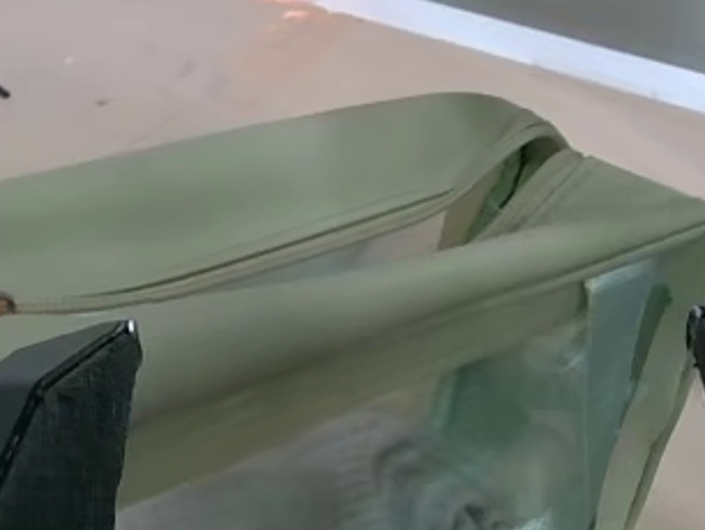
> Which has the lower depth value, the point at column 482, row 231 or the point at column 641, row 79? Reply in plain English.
The point at column 482, row 231 is closer.
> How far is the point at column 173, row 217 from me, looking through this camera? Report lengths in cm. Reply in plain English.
About 21.2 centimetres from the camera.
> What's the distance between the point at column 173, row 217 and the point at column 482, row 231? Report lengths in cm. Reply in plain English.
Approximately 8.2 centimetres.
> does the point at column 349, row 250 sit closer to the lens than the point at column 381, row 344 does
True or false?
False
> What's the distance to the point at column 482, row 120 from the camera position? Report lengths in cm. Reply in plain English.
About 25.6 centimetres from the camera.
